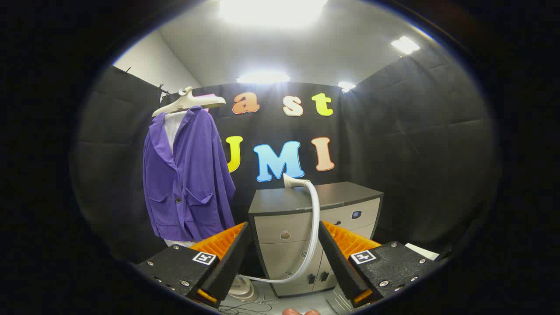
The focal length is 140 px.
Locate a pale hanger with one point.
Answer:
(188, 102)

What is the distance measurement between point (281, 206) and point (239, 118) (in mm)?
916

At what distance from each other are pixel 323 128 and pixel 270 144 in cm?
50.3

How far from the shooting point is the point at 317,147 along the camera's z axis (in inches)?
46.04

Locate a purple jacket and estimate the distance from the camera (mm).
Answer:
(185, 175), 409 mm

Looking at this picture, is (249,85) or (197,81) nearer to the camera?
(249,85)

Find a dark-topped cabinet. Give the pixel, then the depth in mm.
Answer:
(306, 198), 570 mm

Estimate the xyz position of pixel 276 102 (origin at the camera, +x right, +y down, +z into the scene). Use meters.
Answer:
(-0.074, -0.614, 1.162)

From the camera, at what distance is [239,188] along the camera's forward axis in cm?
101.7

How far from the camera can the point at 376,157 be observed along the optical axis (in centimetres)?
91.6

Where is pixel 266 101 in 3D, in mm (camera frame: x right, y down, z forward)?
(-165, -624, 1146)

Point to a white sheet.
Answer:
(421,251)

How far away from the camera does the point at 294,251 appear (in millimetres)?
462

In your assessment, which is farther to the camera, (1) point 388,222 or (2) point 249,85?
(2) point 249,85

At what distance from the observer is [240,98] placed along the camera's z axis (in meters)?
1.102

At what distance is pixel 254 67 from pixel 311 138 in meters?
3.011

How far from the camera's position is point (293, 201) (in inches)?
21.24

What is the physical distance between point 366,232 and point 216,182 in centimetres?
67.2

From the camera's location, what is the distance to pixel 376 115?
881 mm

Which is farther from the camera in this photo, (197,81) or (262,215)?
(197,81)

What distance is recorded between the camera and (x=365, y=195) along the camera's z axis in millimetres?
512
